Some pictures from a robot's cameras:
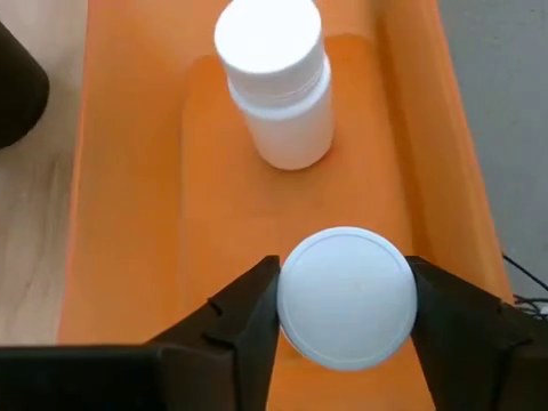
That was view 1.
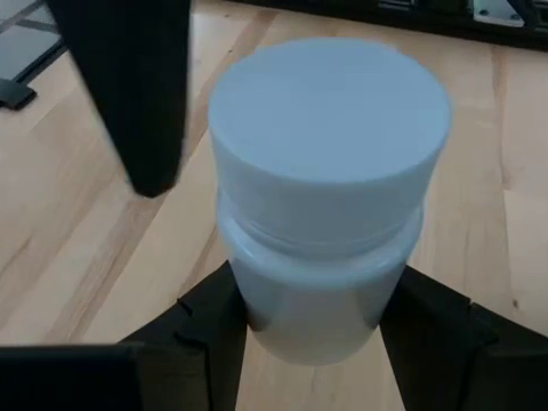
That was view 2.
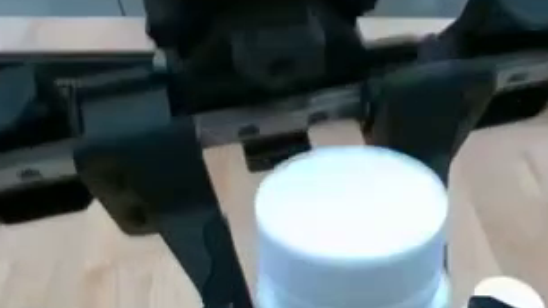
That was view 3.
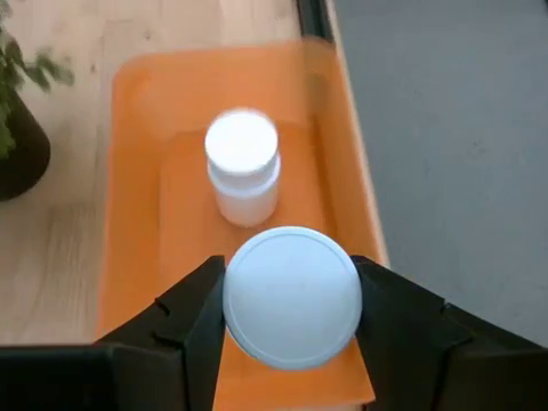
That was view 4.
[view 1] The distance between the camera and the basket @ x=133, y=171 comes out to 6 inches.
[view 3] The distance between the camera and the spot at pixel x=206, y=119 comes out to 6 inches.
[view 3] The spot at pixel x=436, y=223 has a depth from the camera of 4 inches.
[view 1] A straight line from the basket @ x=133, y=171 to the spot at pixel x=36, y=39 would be 6 inches long.
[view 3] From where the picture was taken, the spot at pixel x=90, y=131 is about 5 inches away.
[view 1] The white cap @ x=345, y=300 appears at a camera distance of 4 inches.
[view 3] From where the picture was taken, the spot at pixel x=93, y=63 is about 22 inches away.
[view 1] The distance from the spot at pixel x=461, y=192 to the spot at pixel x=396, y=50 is 3 inches.
